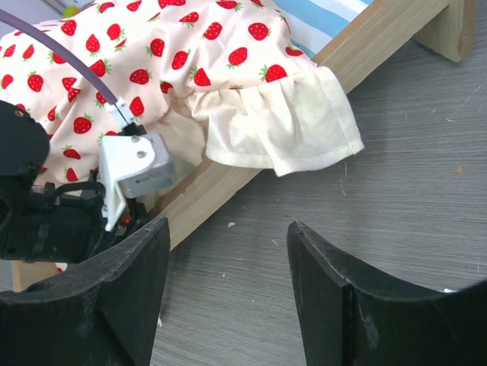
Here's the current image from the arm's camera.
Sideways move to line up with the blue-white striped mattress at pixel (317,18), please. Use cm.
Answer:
right 8.2 centimetres
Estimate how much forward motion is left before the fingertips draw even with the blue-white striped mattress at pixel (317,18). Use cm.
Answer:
around 23.3 centimetres
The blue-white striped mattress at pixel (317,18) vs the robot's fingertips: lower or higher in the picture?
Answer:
higher
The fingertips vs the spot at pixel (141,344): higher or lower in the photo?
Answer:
higher
